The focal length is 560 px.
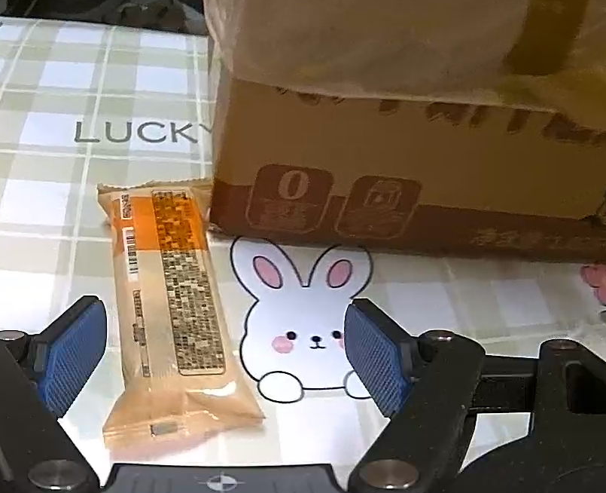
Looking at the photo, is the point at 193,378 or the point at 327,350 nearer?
the point at 193,378

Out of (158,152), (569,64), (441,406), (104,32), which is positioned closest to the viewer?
(441,406)

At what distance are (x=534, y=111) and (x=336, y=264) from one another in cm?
12.5

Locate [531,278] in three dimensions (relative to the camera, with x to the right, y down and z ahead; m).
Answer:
(0.137, 0.022, 0.318)

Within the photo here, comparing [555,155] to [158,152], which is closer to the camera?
[555,155]

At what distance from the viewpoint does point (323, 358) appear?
0.25 meters

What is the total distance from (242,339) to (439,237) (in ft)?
0.40

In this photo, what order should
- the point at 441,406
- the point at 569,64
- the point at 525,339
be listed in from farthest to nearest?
the point at 525,339 → the point at 569,64 → the point at 441,406

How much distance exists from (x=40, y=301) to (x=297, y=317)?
0.388ft

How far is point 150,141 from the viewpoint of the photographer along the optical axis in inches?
12.58

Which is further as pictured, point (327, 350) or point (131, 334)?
point (327, 350)

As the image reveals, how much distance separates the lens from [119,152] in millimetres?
307

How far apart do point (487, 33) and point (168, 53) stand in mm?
260

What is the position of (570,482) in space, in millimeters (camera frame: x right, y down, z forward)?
(34, 30, 61)

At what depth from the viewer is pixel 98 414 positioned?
8.13 inches

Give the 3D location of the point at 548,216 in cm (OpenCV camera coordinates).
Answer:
(13.9, -1.3, 29.6)

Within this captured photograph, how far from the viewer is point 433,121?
237mm

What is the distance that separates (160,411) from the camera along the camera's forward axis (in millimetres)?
196

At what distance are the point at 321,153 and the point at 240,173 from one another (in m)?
0.04

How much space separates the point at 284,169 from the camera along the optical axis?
0.822 ft

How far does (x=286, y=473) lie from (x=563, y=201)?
27.1 centimetres

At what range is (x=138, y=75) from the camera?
36.2 cm

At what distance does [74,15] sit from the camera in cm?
118.8
